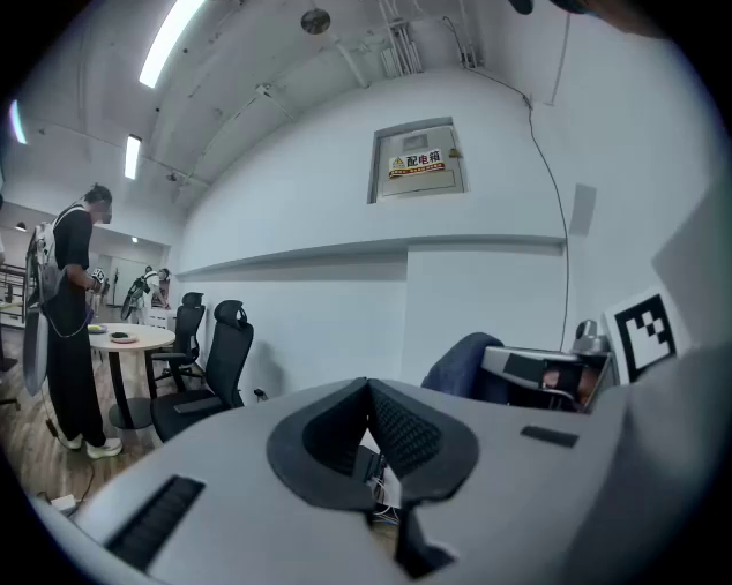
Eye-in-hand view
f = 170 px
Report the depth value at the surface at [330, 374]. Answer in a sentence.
The surface at [330, 374] appears at a camera distance of 0.963 m.

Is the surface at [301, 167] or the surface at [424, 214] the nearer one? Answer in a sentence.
Of the surface at [424, 214] and the surface at [301, 167], the one nearer the lens is the surface at [424, 214].

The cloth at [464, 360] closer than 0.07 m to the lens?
Nope

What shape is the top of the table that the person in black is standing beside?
The table top is round.

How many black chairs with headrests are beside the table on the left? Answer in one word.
Two

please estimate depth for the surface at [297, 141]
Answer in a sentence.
The surface at [297, 141] appears at a camera distance of 1.202 m.

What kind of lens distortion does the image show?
Strong fisheye distortion

